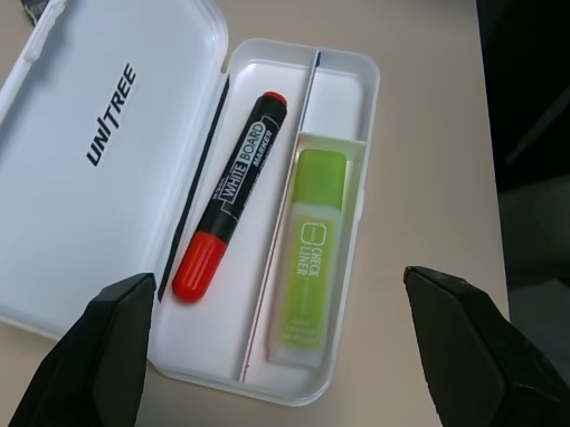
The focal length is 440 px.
What depth would a depth sensor at the camera report for the marker located at (230, 200)? Its depth is about 8.4 in.
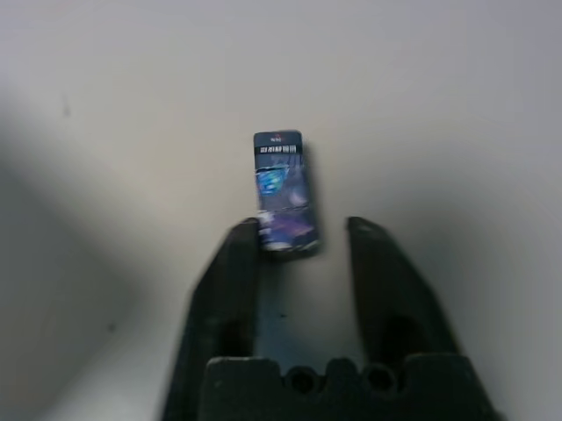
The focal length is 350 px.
What depth would a depth sensor at the camera report for the tiny dark-and-silver cylinder located at (283, 189)? Its depth is about 4.0 in.
